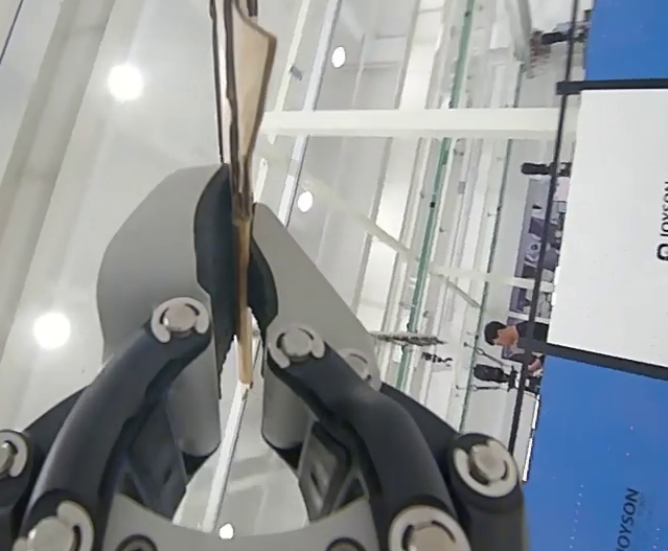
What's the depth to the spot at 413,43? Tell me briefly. Measured from the camera, the spot at 413,43 is 876.4 centimeters away.
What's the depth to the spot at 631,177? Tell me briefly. Measured from the camera, the spot at 631,177 is 259.6 centimeters away.
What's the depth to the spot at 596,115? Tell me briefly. Measured from the camera, the spot at 596,115 is 271.8 centimeters away.
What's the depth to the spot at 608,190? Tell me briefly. Measured from the camera, the spot at 608,190 is 263.2 centimeters away.
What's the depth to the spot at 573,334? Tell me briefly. Measured from the camera, the spot at 573,334 is 260.1 centimeters away.
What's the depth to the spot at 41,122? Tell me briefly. Measured from the camera, the spot at 41,122 is 569.7 centimeters away.
